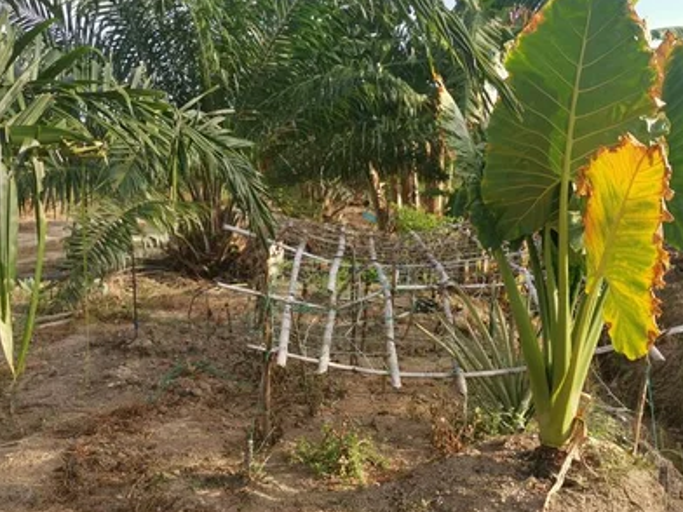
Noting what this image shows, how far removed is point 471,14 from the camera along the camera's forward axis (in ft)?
22.9

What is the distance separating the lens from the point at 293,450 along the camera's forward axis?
11.6 feet

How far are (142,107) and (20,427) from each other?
2283 millimetres

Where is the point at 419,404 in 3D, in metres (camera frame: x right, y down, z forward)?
(0.43, 0.83, 4.22)

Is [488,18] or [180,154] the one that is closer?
[180,154]

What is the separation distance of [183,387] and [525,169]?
2.43m

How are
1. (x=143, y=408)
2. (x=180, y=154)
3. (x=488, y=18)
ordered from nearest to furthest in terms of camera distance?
(x=180, y=154) → (x=143, y=408) → (x=488, y=18)

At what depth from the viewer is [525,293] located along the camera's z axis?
4.60 metres

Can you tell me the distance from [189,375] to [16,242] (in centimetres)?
311

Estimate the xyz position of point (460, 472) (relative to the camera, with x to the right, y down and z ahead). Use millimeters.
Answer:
(484, 878, 3062)

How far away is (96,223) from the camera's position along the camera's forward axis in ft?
15.3

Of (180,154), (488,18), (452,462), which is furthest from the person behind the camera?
(488,18)

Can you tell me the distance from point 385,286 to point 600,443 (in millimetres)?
1381

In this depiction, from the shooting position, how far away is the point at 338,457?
332 centimetres

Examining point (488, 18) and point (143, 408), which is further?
point (488, 18)

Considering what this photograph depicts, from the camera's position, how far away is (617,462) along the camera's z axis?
3232mm

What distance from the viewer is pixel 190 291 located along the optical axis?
275 inches

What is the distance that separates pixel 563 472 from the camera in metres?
2.92

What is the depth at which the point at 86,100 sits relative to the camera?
2.02m

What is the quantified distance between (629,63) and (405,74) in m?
5.01

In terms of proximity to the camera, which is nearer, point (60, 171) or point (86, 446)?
point (60, 171)

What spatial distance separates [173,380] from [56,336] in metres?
1.49

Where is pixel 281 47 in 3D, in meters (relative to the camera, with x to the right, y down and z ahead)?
(-0.43, -1.52, 5.58)
